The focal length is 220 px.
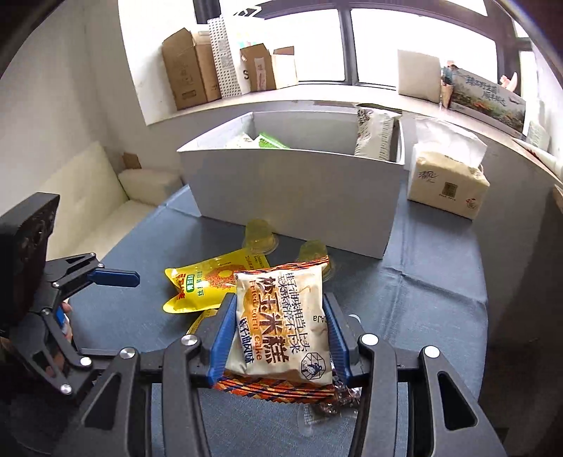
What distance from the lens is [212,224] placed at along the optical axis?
32.5 centimetres

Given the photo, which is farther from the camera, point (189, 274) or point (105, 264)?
point (105, 264)

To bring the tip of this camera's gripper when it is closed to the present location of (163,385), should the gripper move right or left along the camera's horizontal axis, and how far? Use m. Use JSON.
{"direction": "left", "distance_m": 0.038}

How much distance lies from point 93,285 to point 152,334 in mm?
186

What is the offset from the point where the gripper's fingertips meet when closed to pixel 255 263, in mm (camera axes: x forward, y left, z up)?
(126, 27, 13)

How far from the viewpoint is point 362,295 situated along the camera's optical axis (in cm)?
20.6

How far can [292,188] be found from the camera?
0.225m

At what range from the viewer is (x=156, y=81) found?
657 millimetres

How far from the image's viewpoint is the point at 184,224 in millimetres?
338

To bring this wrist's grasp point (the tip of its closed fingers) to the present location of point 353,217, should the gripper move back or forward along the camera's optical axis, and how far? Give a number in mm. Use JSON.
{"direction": "forward", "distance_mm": 84}

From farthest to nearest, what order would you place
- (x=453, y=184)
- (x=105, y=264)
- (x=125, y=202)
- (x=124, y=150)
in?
(x=125, y=202), (x=124, y=150), (x=105, y=264), (x=453, y=184)

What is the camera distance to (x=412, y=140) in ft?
1.102

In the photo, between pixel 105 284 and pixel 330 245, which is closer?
pixel 105 284

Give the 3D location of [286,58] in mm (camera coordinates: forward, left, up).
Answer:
(664, -38, 780)

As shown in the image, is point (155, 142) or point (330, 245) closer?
point (330, 245)

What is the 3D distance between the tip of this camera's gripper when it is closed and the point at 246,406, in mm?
107

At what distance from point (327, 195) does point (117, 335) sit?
30.1 cm

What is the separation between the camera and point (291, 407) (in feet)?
0.461

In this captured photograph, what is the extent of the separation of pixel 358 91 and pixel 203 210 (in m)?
0.577

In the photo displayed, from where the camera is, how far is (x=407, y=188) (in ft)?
1.082

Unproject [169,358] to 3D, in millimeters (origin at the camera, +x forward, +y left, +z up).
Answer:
(65, 40, -43)

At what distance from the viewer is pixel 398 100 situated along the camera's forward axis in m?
0.419

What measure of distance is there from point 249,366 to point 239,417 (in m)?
0.100

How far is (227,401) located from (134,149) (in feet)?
4.073

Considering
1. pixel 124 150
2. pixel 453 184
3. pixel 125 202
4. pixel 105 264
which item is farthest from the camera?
pixel 125 202

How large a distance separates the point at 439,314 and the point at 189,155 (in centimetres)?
35.6

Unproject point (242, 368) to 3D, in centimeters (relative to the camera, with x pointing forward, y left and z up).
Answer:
(9.3, 1.7, -6.1)
